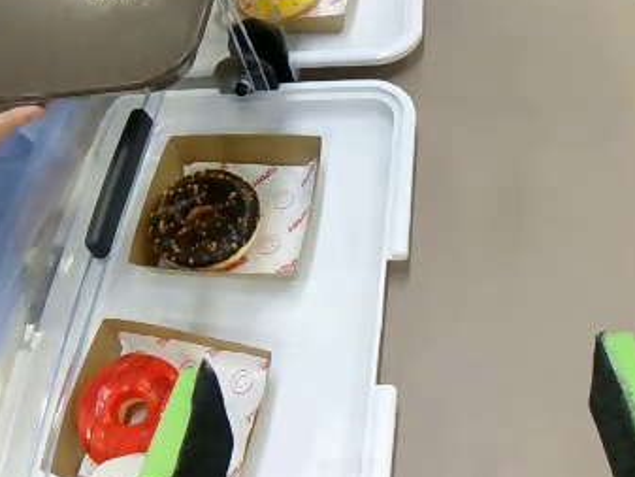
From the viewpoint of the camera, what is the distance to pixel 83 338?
0.539m

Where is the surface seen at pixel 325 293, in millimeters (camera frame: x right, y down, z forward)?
(6, 42, 522)

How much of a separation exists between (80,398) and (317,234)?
228 millimetres

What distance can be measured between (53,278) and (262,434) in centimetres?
23.4

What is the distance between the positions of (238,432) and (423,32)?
16.61 inches

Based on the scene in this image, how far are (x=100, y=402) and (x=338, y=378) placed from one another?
0.567ft

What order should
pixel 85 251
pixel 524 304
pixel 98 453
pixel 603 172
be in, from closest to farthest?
pixel 98 453, pixel 524 304, pixel 603 172, pixel 85 251

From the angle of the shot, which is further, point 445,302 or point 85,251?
point 85,251

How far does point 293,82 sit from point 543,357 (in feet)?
1.140

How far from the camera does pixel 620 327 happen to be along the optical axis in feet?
1.534

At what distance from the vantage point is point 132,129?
37.8 cm

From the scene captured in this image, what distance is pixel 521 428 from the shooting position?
446 millimetres

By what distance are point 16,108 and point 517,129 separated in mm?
406

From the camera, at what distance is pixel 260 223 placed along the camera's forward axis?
1.853 ft

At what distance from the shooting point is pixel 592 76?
1.930 feet

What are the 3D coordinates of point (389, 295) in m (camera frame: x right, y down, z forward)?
(0.054, 0.043, 0.518)

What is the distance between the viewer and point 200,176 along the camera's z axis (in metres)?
0.574

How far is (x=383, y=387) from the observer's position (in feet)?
1.490

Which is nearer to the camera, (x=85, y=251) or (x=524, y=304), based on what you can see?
(x=524, y=304)

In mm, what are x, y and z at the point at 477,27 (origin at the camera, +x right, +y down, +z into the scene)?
(160, -209, 645)

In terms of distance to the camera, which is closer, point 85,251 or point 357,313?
point 357,313

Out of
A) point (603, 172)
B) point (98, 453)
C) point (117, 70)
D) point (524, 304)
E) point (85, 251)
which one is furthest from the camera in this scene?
point (85, 251)

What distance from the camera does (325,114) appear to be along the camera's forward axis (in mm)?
607
